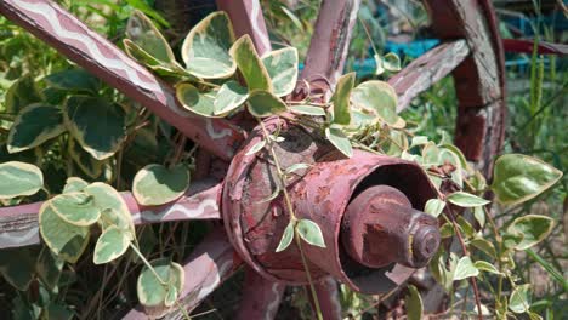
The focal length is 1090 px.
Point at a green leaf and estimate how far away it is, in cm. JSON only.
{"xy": [521, 178], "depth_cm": 107.6}
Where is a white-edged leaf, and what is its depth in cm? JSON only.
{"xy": [210, 47], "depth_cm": 96.8}
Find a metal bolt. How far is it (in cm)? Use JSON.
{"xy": [388, 229], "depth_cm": 92.6}
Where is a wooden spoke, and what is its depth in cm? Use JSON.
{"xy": [427, 70], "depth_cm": 122.1}
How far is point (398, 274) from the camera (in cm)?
101.8
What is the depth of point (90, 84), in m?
1.047
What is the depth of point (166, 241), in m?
1.102
